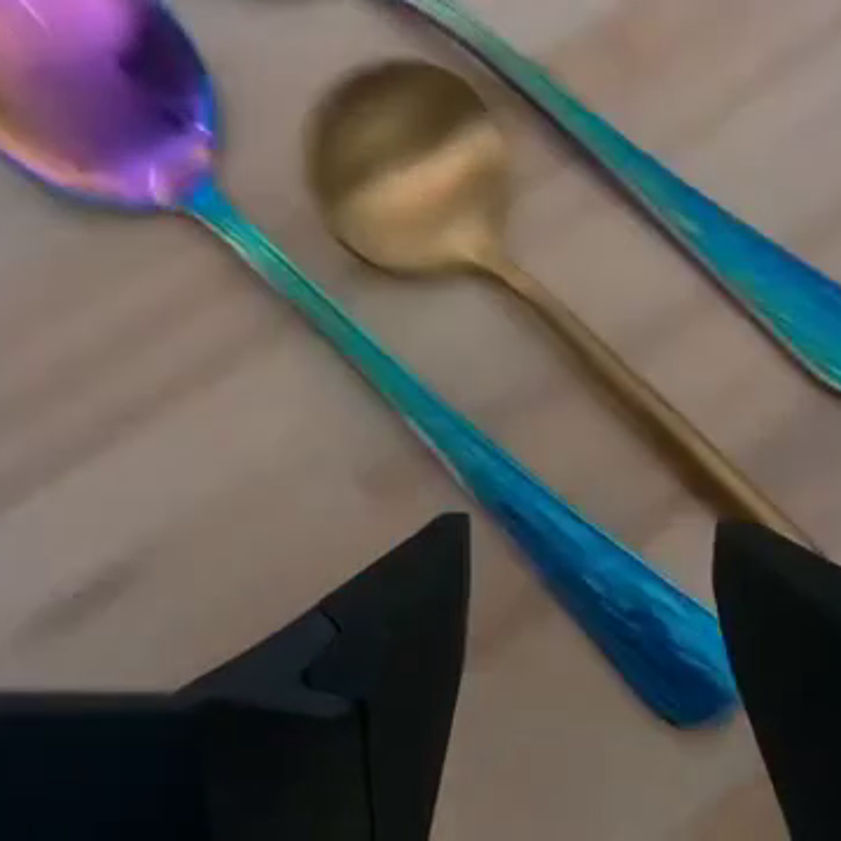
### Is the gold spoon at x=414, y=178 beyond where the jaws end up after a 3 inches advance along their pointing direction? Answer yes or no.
No

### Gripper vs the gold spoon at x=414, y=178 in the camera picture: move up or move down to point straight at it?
Up

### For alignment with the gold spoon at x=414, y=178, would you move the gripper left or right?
Left

